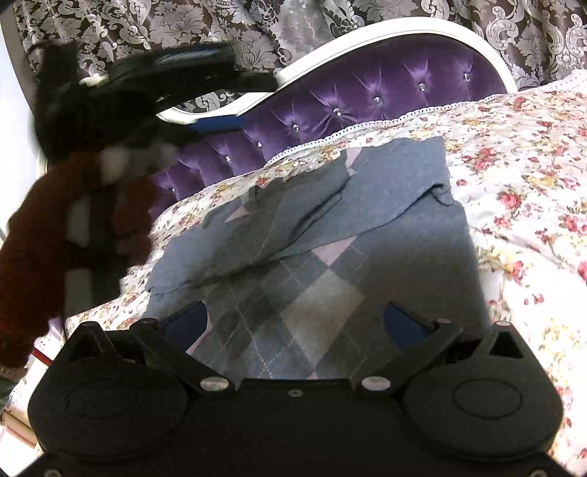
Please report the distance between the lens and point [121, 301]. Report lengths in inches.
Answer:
Approx. 15.3 in
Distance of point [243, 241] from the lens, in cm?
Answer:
Approx. 33.5 cm
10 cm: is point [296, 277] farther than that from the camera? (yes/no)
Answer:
Yes
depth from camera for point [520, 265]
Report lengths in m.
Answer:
Approx. 0.145 m
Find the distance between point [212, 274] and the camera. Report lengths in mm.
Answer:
Approx. 305 mm
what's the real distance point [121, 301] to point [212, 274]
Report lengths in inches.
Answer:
Approx. 8.9 in
